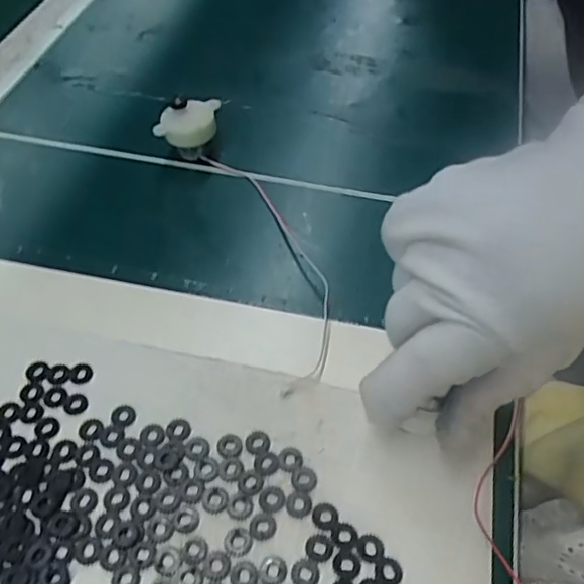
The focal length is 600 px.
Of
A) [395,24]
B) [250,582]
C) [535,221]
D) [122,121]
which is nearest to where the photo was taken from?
[535,221]

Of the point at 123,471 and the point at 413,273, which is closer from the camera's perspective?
the point at 413,273

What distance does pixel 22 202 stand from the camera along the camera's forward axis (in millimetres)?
349

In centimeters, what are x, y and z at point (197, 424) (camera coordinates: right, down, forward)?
(-4.2, 5.8, 26.4)

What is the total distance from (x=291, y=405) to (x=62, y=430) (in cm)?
10.0

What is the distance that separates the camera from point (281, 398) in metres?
0.270

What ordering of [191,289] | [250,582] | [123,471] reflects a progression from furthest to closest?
[191,289], [123,471], [250,582]

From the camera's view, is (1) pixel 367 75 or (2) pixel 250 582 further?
(1) pixel 367 75

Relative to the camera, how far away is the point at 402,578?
0.739 feet

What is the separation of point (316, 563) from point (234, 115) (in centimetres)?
28.3

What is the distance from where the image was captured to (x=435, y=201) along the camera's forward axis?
23.0 centimetres

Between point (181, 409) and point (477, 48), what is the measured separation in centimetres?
34.7

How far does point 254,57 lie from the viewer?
17.61 inches

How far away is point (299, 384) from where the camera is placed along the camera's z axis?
27.5 cm

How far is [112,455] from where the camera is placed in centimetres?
25.4

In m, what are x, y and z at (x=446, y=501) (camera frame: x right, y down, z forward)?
(0.062, 0.085, 0.242)

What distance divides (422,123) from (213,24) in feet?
0.642

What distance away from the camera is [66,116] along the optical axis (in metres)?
0.396

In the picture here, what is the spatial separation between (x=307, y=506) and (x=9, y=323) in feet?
0.562

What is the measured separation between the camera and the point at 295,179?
364 mm

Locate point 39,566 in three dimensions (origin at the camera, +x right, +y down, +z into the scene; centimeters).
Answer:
(-9.5, 10.3, 22.5)

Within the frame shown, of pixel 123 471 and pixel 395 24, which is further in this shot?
pixel 395 24

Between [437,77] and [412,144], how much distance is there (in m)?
0.075
